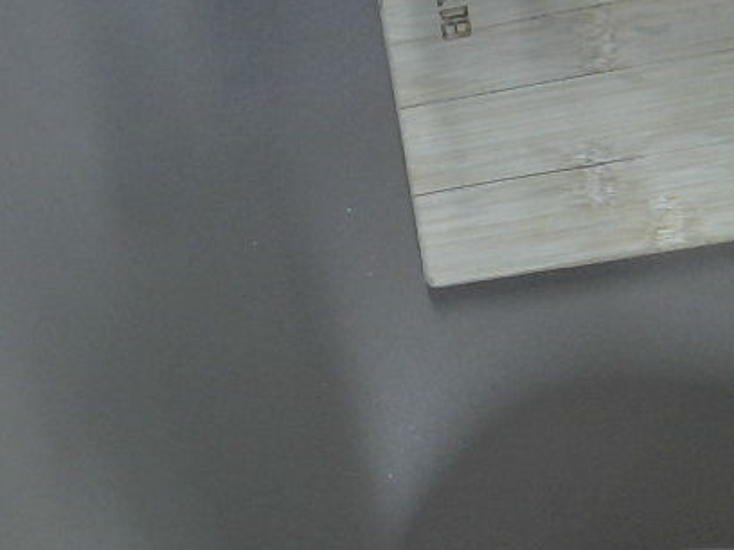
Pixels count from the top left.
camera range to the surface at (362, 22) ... 305 mm
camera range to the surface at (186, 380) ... 322 mm
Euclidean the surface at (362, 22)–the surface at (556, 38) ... 70 mm
